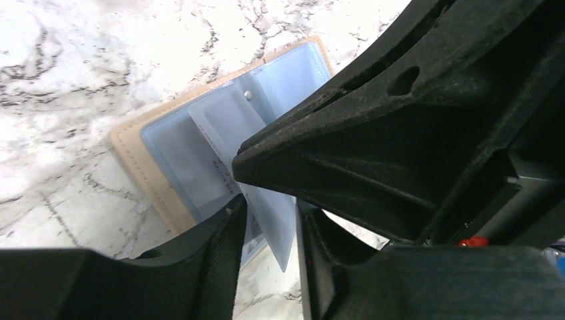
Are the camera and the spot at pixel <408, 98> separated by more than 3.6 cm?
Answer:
yes
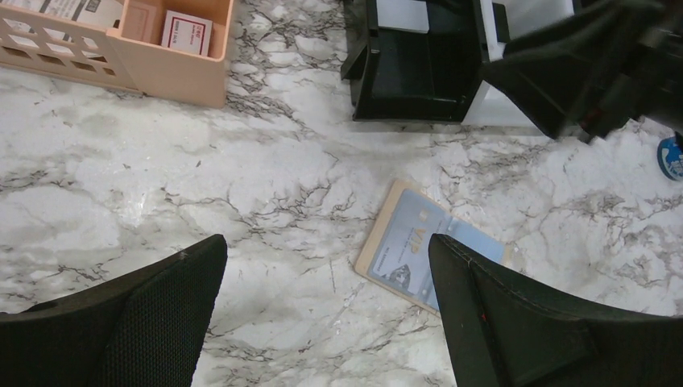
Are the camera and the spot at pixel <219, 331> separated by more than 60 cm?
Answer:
no
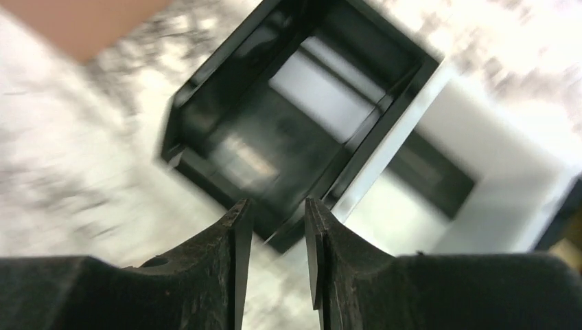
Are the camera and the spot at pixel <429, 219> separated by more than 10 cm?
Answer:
yes
